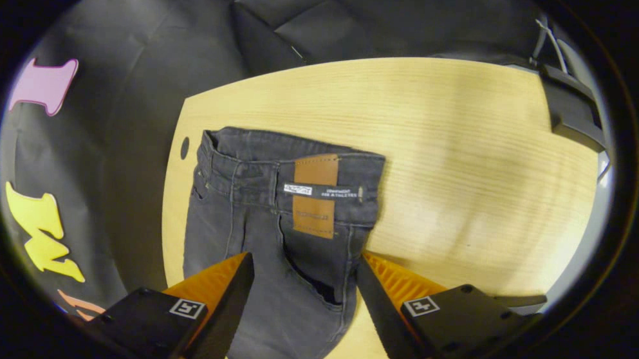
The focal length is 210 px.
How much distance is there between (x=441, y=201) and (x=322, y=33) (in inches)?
29.84

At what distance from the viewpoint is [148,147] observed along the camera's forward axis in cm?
40.7

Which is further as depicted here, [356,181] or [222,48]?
[222,48]

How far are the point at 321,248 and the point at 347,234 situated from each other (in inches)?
1.07

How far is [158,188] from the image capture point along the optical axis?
0.459m

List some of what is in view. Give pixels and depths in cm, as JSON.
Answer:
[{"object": "waist", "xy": [249, 156], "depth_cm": 20.8}]

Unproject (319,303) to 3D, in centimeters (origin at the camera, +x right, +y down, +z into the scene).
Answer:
(0.3, 12.4, 15.0)

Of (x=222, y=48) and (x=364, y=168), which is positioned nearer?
(x=364, y=168)

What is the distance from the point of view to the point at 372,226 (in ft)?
0.469

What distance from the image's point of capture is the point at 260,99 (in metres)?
0.237

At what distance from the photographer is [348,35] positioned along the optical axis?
0.573 meters

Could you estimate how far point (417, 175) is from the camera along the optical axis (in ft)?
0.437

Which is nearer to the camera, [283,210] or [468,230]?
[468,230]

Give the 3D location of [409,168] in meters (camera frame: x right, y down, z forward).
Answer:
(0.064, -0.008, 0.137)

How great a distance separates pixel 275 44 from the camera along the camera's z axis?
57.3cm

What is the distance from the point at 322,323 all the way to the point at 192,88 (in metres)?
0.652

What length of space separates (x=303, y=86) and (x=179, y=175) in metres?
0.366

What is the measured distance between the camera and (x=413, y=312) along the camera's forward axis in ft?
0.209
